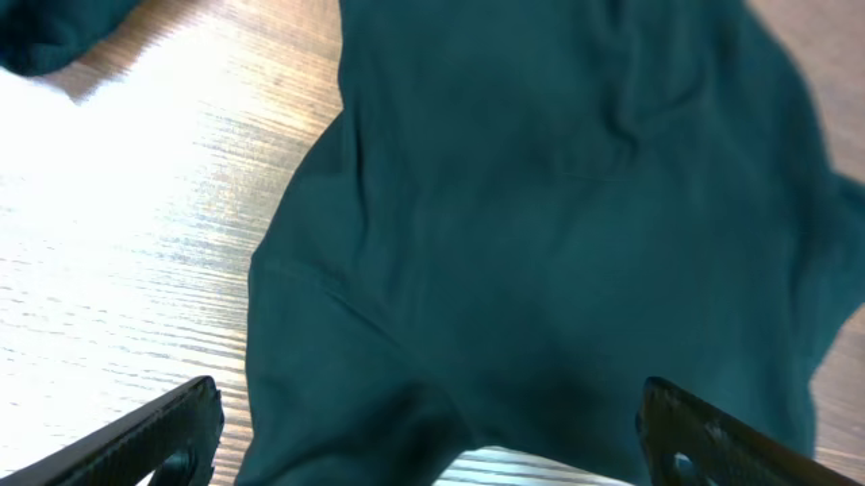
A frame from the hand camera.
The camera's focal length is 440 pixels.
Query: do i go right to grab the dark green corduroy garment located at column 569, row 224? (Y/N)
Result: Y.
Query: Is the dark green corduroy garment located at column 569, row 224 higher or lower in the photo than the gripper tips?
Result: Higher.
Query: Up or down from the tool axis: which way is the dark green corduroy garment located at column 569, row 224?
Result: Down.
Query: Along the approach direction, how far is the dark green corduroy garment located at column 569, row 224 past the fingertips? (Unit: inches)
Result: 8.6 in.
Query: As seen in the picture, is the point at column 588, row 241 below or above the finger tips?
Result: Above.
